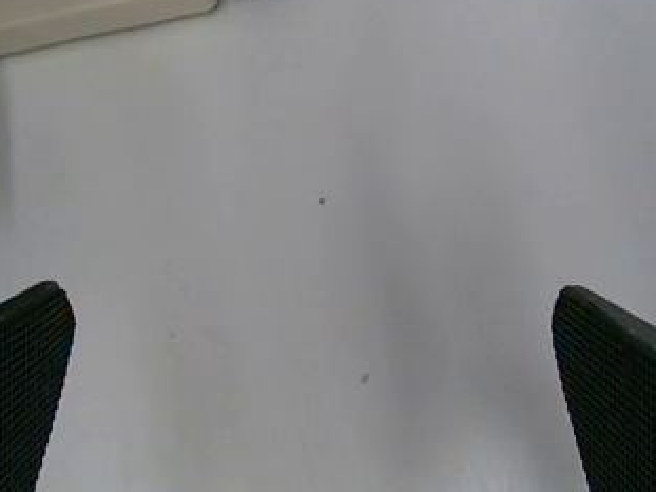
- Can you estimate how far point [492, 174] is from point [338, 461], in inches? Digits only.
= 4.8
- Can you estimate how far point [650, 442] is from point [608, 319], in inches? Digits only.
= 0.9
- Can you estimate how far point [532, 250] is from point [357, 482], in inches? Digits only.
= 4.2
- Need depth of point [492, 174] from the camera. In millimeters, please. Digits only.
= 310
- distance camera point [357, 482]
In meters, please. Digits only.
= 0.309
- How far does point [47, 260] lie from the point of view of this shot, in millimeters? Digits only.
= 370
